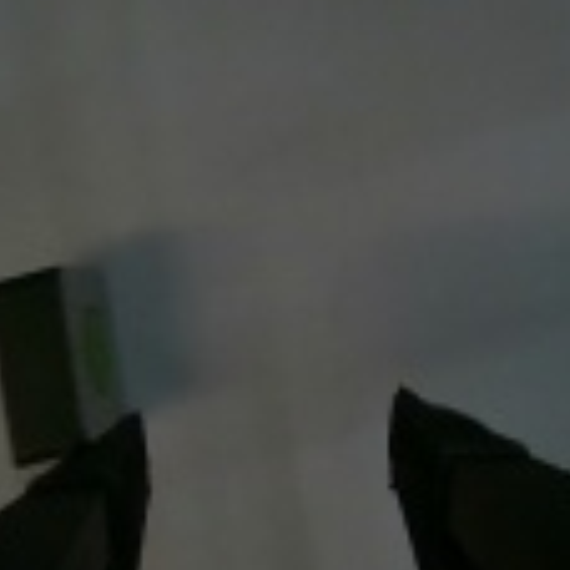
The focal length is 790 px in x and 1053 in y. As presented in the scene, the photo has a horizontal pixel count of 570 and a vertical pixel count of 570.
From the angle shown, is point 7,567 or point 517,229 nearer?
point 7,567

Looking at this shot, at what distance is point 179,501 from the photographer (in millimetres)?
226

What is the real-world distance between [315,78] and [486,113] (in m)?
0.047

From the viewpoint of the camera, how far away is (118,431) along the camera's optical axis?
129 mm

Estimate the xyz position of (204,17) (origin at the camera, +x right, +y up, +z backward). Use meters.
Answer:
(-0.023, 0.056, -0.225)

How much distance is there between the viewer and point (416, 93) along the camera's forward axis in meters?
0.219

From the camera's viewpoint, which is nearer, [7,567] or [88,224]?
[7,567]

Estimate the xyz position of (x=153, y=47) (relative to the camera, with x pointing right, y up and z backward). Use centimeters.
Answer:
(-3.8, 5.0, -22.6)

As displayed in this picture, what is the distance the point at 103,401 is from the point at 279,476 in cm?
5.2

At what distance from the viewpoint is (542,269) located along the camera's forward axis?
0.216 metres

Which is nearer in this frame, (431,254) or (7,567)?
(7,567)

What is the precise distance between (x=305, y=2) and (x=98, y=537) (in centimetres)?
14.7

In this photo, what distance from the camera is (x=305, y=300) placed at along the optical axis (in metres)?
0.222

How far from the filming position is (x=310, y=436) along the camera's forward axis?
22.3 centimetres

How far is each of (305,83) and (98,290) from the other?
0.072 meters

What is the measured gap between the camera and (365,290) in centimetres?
22.1

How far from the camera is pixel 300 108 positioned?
222 millimetres

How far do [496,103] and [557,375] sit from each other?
0.187 feet

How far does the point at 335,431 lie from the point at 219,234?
53mm

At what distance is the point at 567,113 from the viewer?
216 millimetres

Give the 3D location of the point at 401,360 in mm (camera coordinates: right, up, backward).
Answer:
(32, -16, -220)
